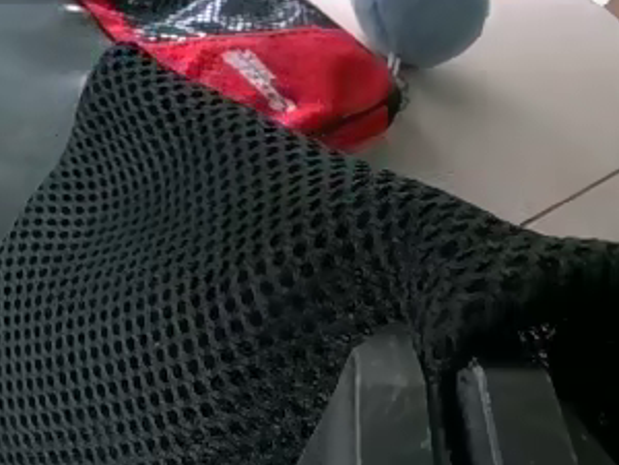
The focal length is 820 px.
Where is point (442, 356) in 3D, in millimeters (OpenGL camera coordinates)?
(13, -12, -78)

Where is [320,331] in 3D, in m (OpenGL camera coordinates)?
(0.002, -0.014, -0.110)

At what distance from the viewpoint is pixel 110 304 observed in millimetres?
149

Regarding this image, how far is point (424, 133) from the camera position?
410 mm

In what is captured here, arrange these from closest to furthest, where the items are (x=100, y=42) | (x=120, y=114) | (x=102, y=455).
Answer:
(x=102, y=455), (x=120, y=114), (x=100, y=42)

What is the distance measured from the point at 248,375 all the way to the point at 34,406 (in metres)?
0.069

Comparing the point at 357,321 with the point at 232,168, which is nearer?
the point at 357,321

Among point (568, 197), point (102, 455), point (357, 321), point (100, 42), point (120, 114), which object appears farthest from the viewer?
point (568, 197)

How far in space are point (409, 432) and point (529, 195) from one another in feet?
1.183

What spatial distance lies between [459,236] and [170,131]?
8.4 centimetres

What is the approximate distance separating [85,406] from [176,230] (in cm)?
3.6

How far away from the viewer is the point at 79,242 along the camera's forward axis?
6.80 inches

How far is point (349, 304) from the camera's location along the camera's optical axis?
10.9 cm

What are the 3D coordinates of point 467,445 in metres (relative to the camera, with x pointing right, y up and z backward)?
(0.013, -0.018, -0.068)

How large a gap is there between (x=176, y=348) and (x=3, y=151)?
157 millimetres

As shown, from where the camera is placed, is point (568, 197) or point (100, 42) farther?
point (568, 197)

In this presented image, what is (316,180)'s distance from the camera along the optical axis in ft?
0.427

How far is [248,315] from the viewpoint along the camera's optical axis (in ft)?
0.397

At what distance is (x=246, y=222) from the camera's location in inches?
5.16

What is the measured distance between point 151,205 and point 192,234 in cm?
2.0

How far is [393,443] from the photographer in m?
0.066

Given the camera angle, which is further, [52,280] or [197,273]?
[52,280]

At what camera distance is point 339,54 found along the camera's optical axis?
373mm
